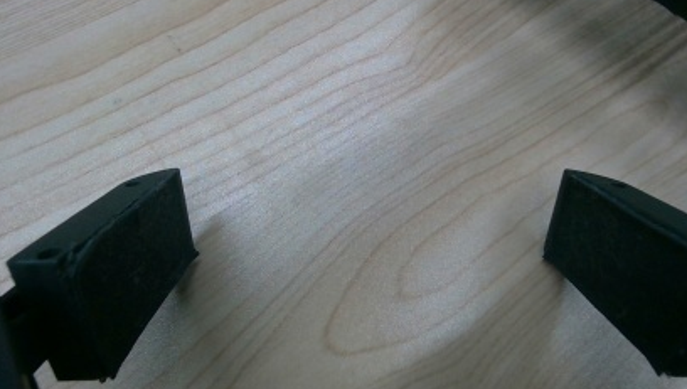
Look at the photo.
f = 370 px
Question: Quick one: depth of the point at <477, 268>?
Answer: about 12.3 cm

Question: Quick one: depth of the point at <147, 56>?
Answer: about 14.3 cm

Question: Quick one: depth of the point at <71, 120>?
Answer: about 13.3 cm

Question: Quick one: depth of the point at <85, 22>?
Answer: about 14.6 cm

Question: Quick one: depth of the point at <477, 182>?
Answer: about 13.3 cm

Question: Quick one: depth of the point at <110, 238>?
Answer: about 6.6 cm

